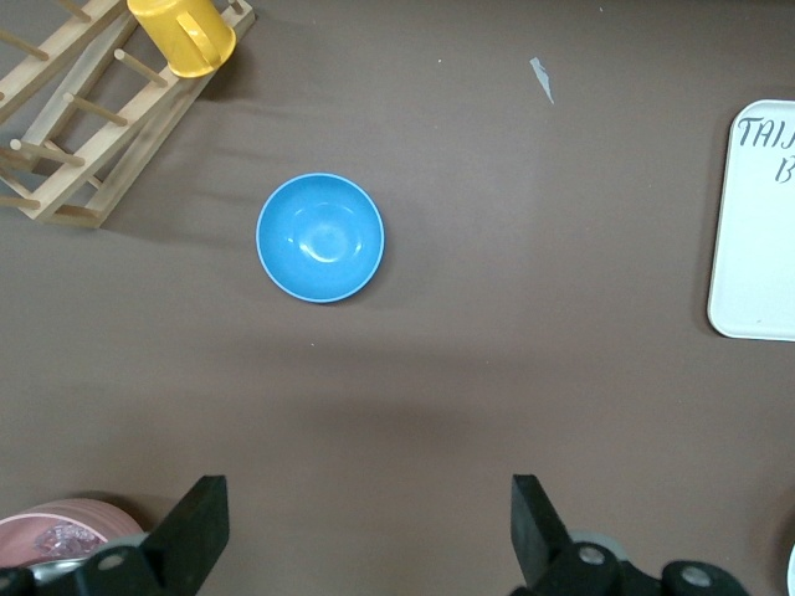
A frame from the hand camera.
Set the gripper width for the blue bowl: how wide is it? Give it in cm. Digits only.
13.6
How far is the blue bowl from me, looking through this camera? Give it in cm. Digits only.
54.1
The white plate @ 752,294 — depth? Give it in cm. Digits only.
55.2
